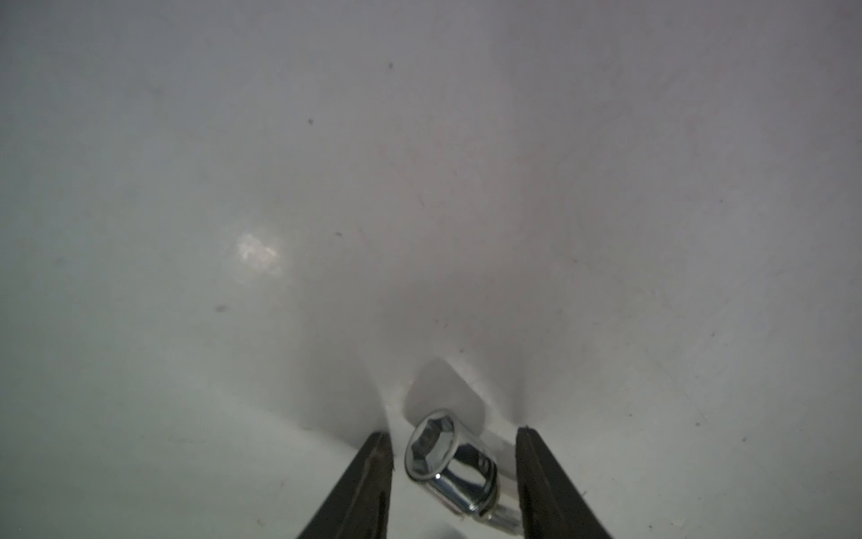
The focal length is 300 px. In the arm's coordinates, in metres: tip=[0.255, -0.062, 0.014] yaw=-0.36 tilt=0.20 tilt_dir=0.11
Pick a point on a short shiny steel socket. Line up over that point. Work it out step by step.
Short shiny steel socket: pixel (450, 463)
Going straight down, the gripper lands at: (441, 439)
Gap right in the image ≈ 0.001 m
Gap up in the image ≈ 0.004 m
Image right, in the arm's axes = (cos(yaw), sin(yaw)) = (cos(-0.36), sin(-0.36)) = (0.936, -0.352)
Image up, in the arm's axes = (-sin(yaw), cos(yaw)) = (0.352, 0.936)
Move = gap right × image right + gap up × image up = 0.001 × (0.936, -0.352) + 0.004 × (0.352, 0.936) = (0.002, 0.003) m
New position = tip + move = (0.255, -0.062) + (0.002, 0.003) = (0.257, -0.059) m
Length of the move = √(0.002² + 0.003²) = 0.004 m
Already lined up (within 0.02 m)? 0.004 < 0.02, so yes
